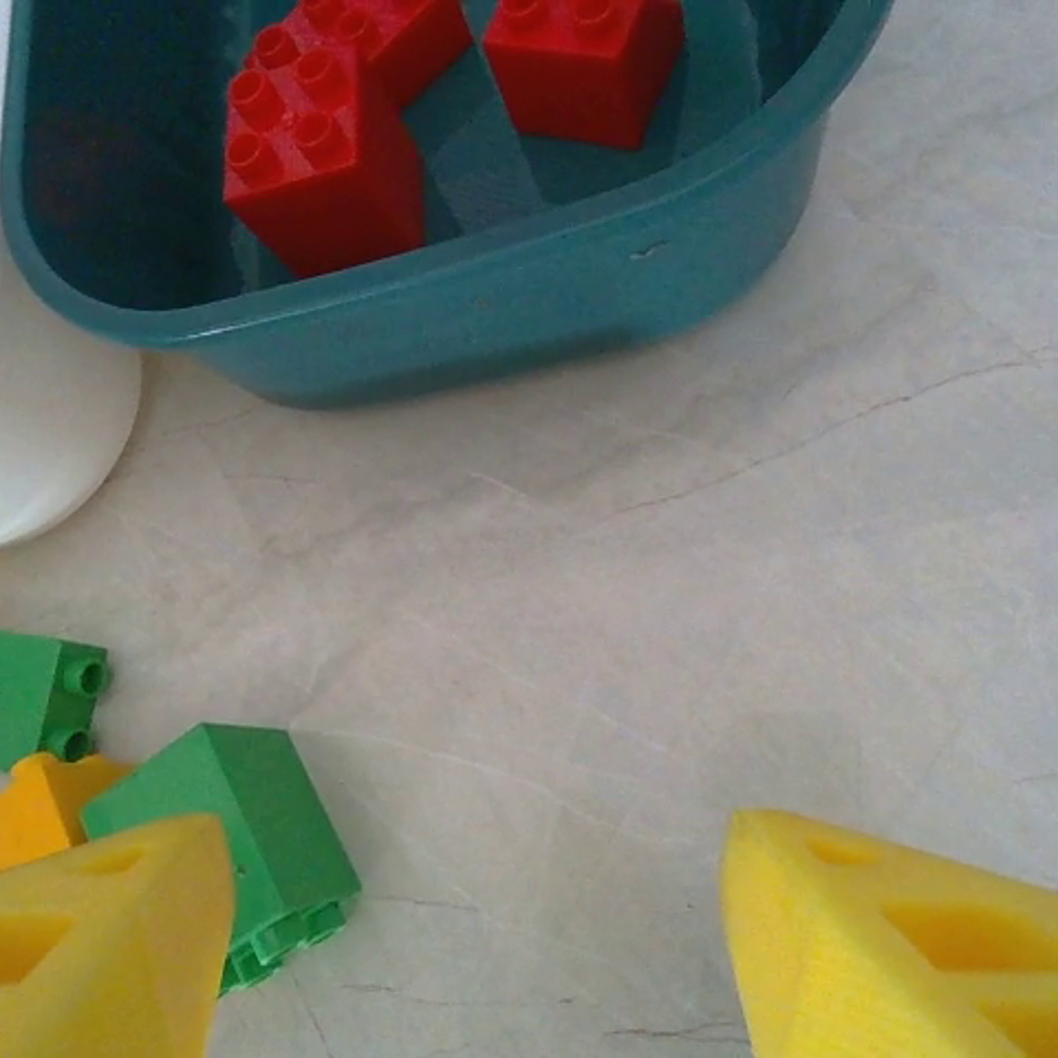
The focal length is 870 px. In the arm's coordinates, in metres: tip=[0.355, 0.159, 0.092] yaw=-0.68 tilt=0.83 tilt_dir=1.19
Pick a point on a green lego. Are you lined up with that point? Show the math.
Green lego: pixel (236, 772)
Where the gripper would land if lowered straight down: (600, 839)
Offset right in the picture ≈ -0.063 m
Offset up in the picture ≈ 0.013 m
Picture right, in the arm's axes = (cos(yaw), sin(yaw)) = (cos(-0.68), sin(-0.68)) = (0.778, -0.629)
Picture up, in the arm's axes = (-sin(yaw), cos(yaw)) = (0.629, 0.778)
Move = offset right × picture right + offset up × picture up = -0.063 × (0.778, -0.629) + 0.013 × (0.629, 0.778) = (-0.041, 0.050) m
Goal = tip + move = (0.355, 0.159) + (-0.041, 0.050) = (0.314, 0.209) m
Length of the move = √((-0.041)² + 0.050²) = 0.065 m
Lined up (within 0.02 m)? 0.065 ≥ 0.02, so no
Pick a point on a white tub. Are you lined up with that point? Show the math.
White tub: pixel (1, 435)
Where the gripper would land if lowered straight down: (600, 839)
Offset right in the picture ≈ -0.112 m
Offset up in the picture ≈ 0.082 m
Picture right, in the arm's axes = (cos(yaw), sin(yaw)) = (cos(-0.68), sin(-0.68)) = (0.778, -0.629)
Picture up, in the arm's axes = (-sin(yaw), cos(yaw)) = (0.629, 0.778)
Move = offset right × picture right + offset up × picture up = -0.112 × (0.778, -0.629) + 0.082 × (0.629, 0.778) = (-0.036, 0.134) m
Goal = tip + move = (0.355, 0.159) + (-0.036, 0.134) = (0.319, 0.293) m
Length of the move = √((-0.036)² + 0.134²) = 0.139 m
Lined up (within 0.02 m)? 0.139 ≥ 0.02, so no
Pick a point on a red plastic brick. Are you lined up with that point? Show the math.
Red plastic brick: pixel (320, 148)
Where the gripper would land if lowered straight down: (600, 839)
Offset right in the picture ≈ -0.041 m
Offset up in the picture ≈ 0.134 m
Picture right, in the arm's axes = (cos(yaw), sin(yaw)) = (cos(-0.68), sin(-0.68)) = (0.778, -0.629)
Picture up, in the arm's axes = (-sin(yaw), cos(yaw)) = (0.629, 0.778)
Move = offset right × picture right + offset up × picture up = -0.041 × (0.778, -0.629) + 0.134 × (0.629, 0.778) = (0.052, 0.130) m
Goal = tip + move = (0.355, 0.159) + (0.052, 0.130) = (0.407, 0.289) m
Length of the move = √(0.052² + 0.130²) = 0.140 m
Lined up (within 0.02 m)? 0.140 ≥ 0.02, so no
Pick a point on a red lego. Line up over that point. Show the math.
Red lego: pixel (580, 67)
Where the gripper would land if lowered straight down: (600, 839)
Offset right in the picture ≈ 0.012 m (as if seen from straight overhead; perspective puts the point's pixel left of the landing spot)
Offset up in the picture ≈ 0.152 m
Picture right, in the arm's axes = (cos(yaw), sin(yaw)) = (cos(-0.68), sin(-0.68)) = (0.778, -0.629)
Picture up, in the arm's axes = (-sin(yaw), cos(yaw)) = (0.629, 0.778)
Move = offset right × picture right + offset up × picture up = 0.012 × (0.778, -0.629) + 0.152 × (0.629, 0.778) = (0.105, 0.111) m
Goal = tip + move = (0.355, 0.159) + (0.105, 0.111) = (0.460, 0.270) m
Length of the move = √(0.105² + 0.111²) = 0.153 m
Lined up to begin with (within 0.02 m)? 0.153 ≥ 0.02, so no
